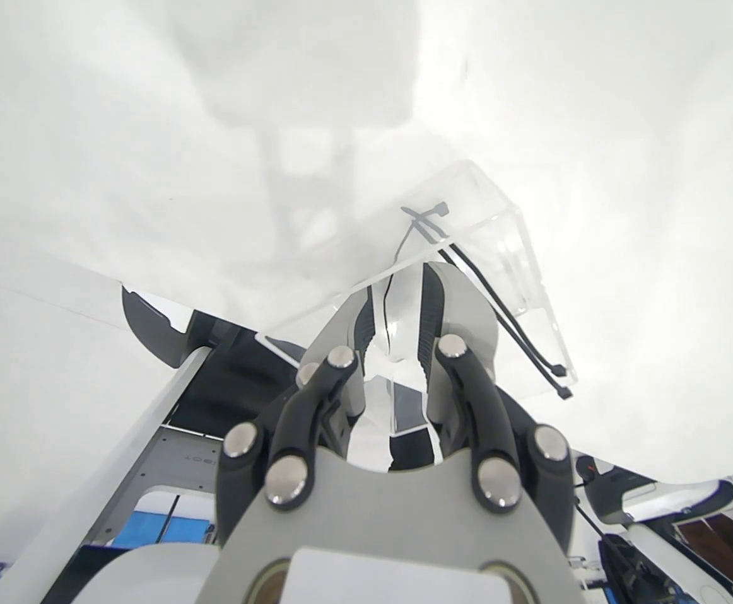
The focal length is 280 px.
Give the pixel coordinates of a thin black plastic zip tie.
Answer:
(385, 302)

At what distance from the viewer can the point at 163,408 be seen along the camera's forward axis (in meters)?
0.42

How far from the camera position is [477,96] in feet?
0.28

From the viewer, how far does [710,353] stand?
0.16 meters

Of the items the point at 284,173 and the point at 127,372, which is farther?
the point at 127,372

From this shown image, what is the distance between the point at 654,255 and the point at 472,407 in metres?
0.13

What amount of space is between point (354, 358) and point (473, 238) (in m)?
0.08

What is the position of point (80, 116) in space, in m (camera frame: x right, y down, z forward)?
(-0.094, -0.062, 0.100)

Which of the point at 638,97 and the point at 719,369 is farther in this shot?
the point at 719,369

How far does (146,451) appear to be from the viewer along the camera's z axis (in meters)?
0.49

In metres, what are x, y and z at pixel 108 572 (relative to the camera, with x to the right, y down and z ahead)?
(-0.176, 0.186, 0.230)

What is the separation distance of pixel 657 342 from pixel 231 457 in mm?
231

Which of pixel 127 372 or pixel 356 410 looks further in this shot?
pixel 127 372

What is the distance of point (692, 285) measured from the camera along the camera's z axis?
0.423 feet

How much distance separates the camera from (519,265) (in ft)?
0.42

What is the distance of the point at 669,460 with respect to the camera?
277mm

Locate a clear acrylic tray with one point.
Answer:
(518, 247)

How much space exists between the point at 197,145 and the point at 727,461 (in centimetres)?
53.8

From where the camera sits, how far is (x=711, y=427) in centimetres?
22.8
